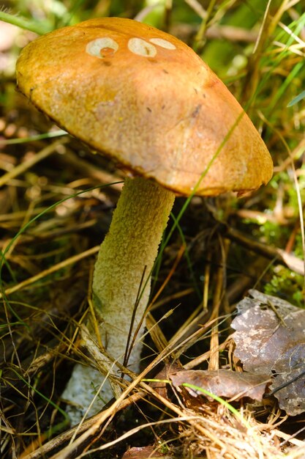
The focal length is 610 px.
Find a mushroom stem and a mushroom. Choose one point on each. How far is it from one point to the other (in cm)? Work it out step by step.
Mushroom stem: at (122, 282), depth ~ 23.1 cm
Mushroom: at (142, 138), depth ~ 18.1 cm
Offset in the image plane ~ 4.8 cm
Depth offset = 23.1 - 18.1 = 5.0 cm
Total distance = sqrt(offset in the image plane**2 + depth offset**2) = sqrt(4.8**2 + 5.0**2) = 6.9 cm
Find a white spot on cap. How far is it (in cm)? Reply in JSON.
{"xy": [102, 47], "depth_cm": 19.5}
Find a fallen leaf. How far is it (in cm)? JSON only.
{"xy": [222, 383], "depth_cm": 20.7}
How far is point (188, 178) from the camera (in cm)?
18.2
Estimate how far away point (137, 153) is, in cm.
17.9
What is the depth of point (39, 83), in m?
0.187
